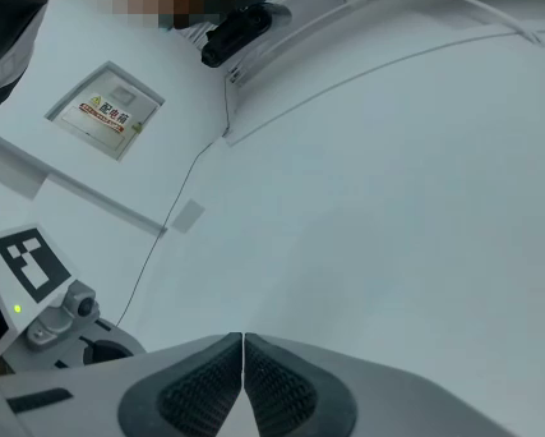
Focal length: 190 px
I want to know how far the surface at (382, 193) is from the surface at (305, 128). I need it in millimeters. 464 millimetres
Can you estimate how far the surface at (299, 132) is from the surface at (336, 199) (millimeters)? 408 millimetres
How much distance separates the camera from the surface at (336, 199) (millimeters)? 519 millimetres
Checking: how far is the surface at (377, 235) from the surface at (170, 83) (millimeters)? 1485 millimetres
